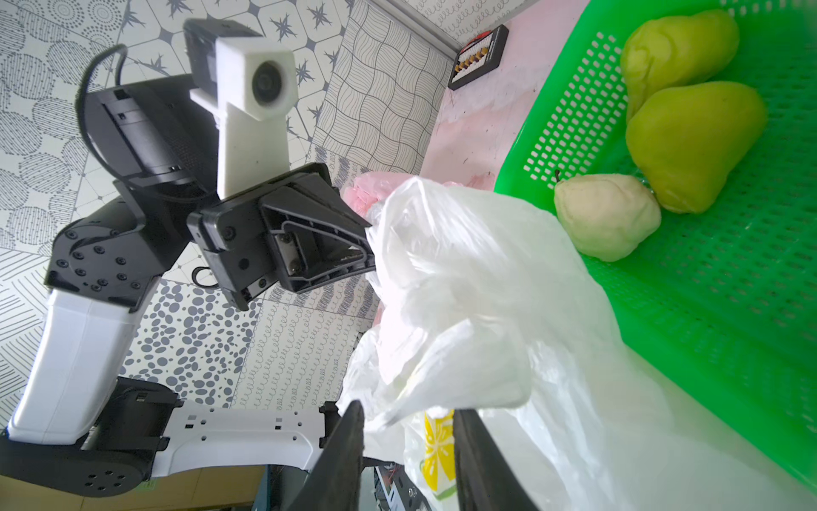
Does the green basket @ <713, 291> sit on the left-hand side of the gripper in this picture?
no
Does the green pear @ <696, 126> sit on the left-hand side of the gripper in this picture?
no
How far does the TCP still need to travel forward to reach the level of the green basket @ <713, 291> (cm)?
11.9 cm
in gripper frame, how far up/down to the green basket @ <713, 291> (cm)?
down 3.5 cm
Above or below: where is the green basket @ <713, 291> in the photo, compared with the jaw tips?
above
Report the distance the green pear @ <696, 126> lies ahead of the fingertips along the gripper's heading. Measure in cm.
15.1 cm
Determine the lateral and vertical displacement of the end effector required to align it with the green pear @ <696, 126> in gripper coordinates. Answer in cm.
right 20.0 cm and up 7.1 cm
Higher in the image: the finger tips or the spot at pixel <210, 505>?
the finger tips
